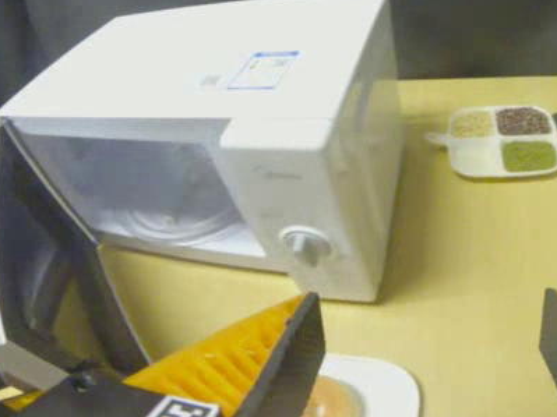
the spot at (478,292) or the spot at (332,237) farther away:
the spot at (478,292)
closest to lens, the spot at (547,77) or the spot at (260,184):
the spot at (260,184)
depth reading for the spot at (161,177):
638 mm
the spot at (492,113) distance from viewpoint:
582 mm
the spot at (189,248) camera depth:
545 mm
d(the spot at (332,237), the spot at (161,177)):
358 mm
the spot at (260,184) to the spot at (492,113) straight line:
430 mm
